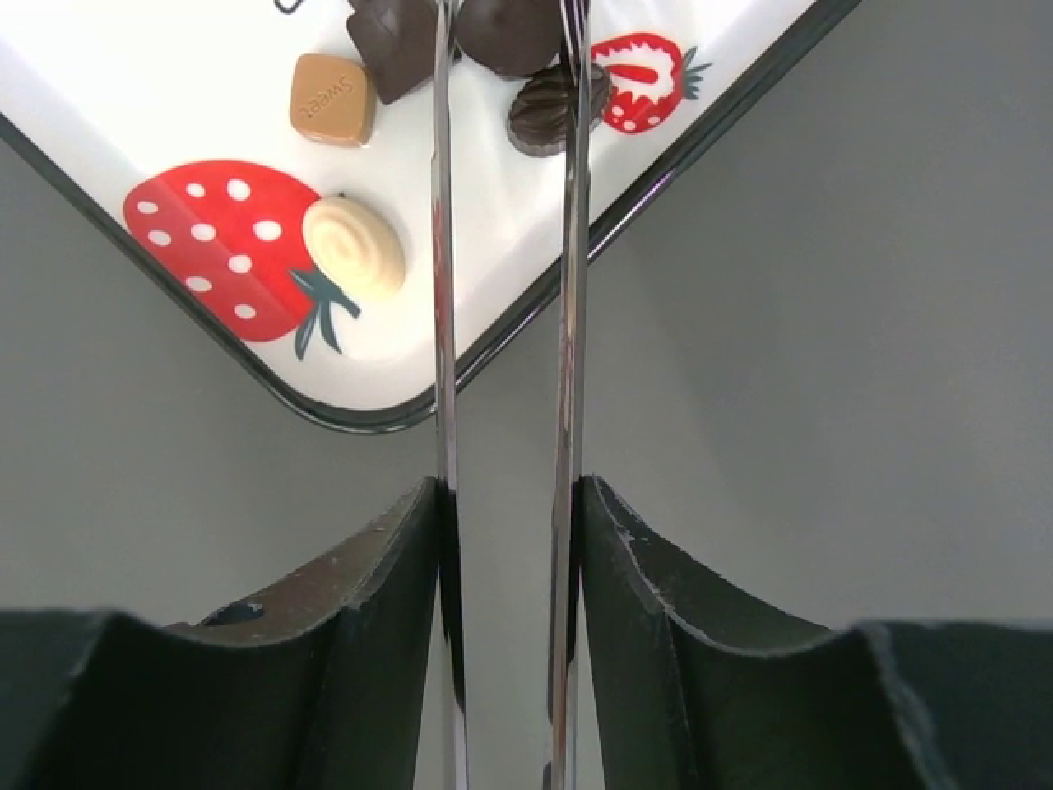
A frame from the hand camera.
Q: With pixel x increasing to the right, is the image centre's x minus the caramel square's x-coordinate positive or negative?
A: Positive.
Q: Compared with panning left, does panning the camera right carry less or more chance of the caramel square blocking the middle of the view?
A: Less.
